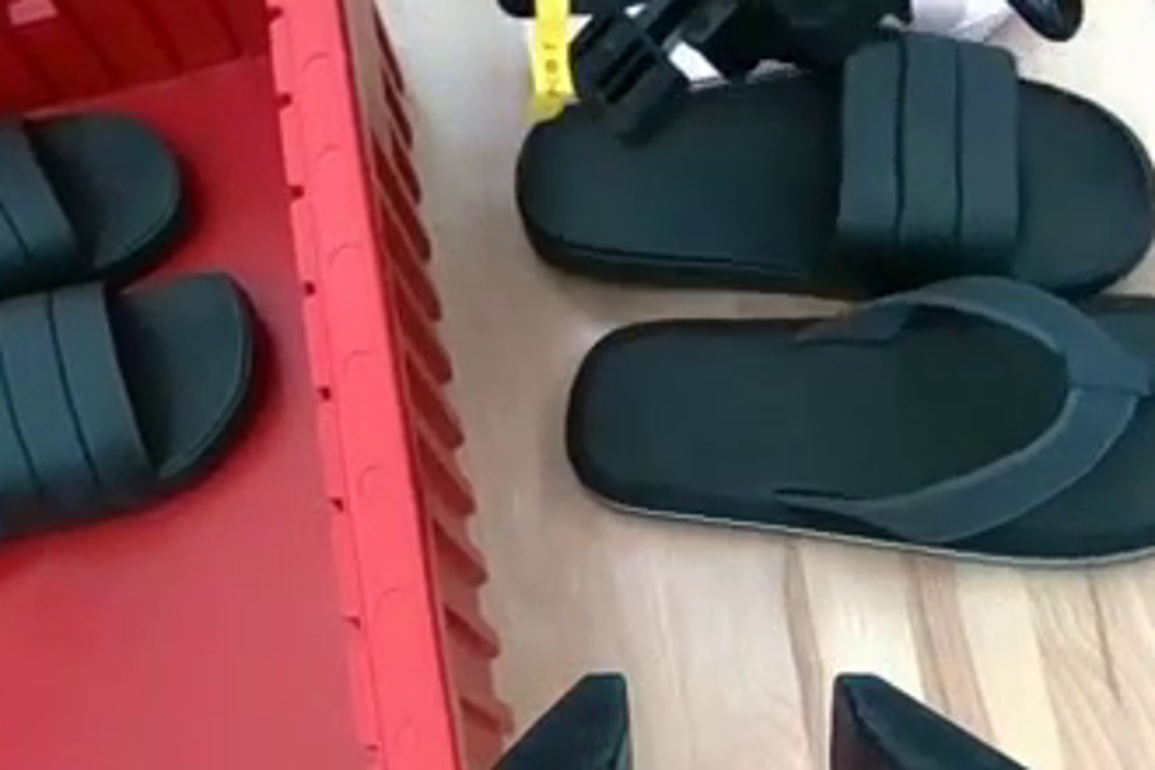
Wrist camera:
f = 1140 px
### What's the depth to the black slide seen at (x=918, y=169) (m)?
about 0.45 m

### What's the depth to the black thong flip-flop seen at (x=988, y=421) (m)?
about 0.43 m

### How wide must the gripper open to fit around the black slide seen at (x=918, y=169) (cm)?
about 9 cm

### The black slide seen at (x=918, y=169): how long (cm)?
about 27 cm

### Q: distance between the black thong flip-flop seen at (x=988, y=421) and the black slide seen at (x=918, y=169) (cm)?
about 11 cm

